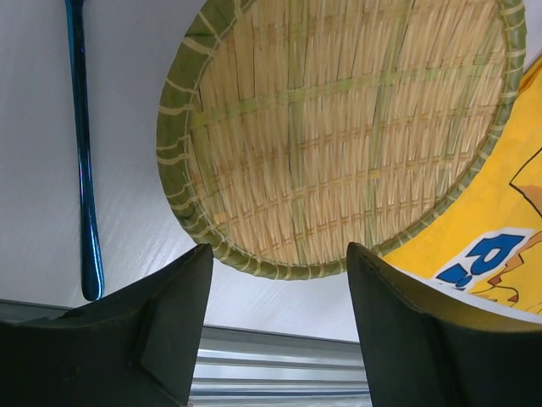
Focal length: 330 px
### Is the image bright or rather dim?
Rather dim

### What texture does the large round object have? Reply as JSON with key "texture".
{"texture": "woven"}

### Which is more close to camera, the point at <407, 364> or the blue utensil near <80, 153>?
point at <407, 364>

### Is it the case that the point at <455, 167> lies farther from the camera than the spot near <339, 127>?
Yes

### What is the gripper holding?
Nothing

